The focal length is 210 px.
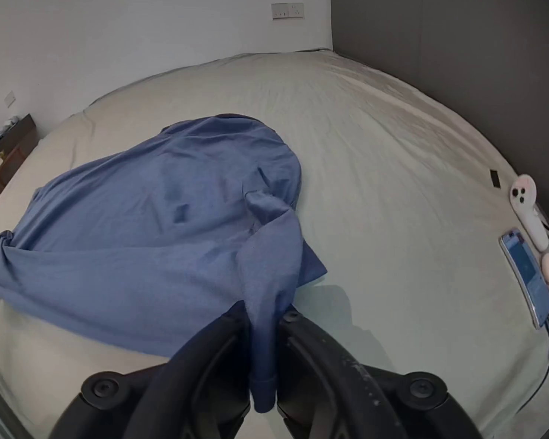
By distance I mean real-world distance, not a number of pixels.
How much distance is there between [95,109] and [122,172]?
0.952 m

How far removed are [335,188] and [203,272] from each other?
0.180 m

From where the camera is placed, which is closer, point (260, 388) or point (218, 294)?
point (260, 388)

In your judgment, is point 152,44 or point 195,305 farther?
point 152,44

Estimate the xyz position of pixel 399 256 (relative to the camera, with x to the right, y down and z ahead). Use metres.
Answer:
(0.128, 0.039, 0.192)

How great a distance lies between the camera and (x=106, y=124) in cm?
52.2

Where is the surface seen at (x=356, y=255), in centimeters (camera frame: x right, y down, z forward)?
(8.1, 3.6, 19.8)

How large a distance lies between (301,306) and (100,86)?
1600 mm

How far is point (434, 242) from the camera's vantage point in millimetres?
194

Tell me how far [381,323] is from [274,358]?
0.393 ft

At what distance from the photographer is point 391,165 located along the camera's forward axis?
0.895ft

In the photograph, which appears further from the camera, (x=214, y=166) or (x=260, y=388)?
(x=214, y=166)

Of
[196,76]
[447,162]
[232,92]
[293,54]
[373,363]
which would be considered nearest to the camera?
[373,363]

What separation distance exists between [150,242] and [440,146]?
0.479 m

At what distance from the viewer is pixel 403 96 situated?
45.1 cm

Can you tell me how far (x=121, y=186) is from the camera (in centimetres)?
27.5

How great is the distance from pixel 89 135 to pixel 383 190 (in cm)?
84.9

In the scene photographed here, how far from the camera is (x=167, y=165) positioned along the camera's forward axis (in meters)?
0.286

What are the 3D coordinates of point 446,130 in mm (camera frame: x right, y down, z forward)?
(378, -189, 334)

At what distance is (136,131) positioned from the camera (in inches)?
16.80

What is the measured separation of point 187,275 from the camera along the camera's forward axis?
17.6 cm

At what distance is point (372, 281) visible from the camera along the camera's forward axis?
180 mm

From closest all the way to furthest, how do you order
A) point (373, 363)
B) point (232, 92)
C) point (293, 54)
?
point (373, 363) < point (232, 92) < point (293, 54)
